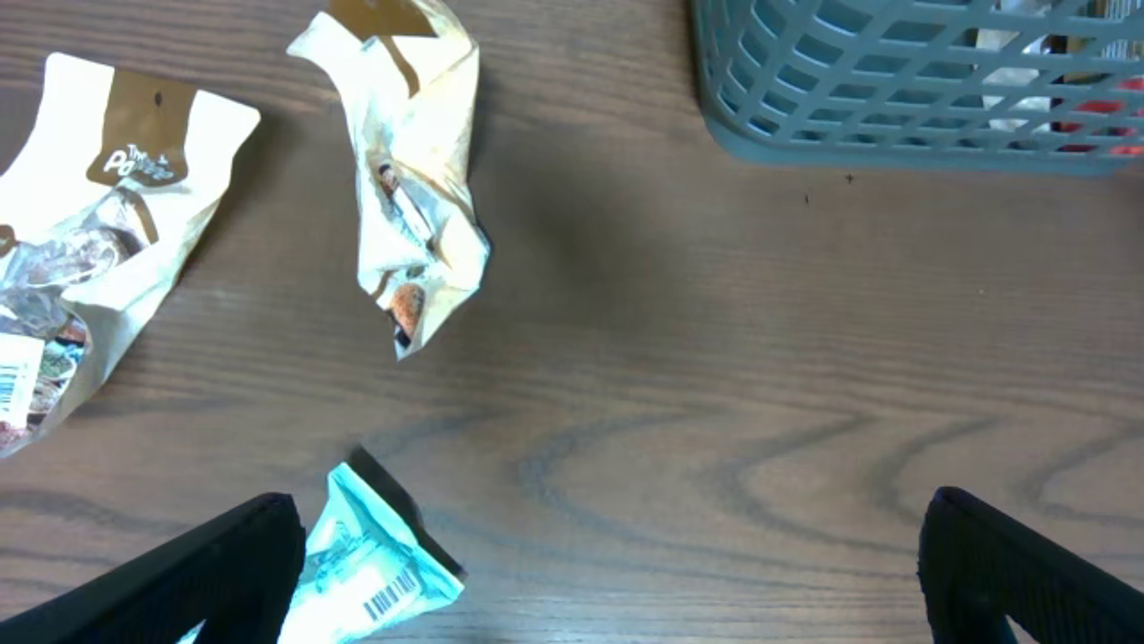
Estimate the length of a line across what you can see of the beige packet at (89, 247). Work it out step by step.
Physical size ≈ 20.5 cm
Edges: (6, 455), (156, 80)
Size in the image = √((156 − 6)² + (455 − 80)²) = 404 px
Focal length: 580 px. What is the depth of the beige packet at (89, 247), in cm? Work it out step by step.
Distance = focal length × physical size ÷ size in the image = 580 × 20.5 ÷ 404 = 29.4 cm
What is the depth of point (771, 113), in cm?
32.0
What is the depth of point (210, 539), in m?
0.077
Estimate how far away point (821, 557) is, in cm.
32.2
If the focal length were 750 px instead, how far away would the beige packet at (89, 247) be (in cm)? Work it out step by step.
Distance = focal length × physical size ÷ size in the image = 750 × 20.5 ÷ 404 = 38.1 cm
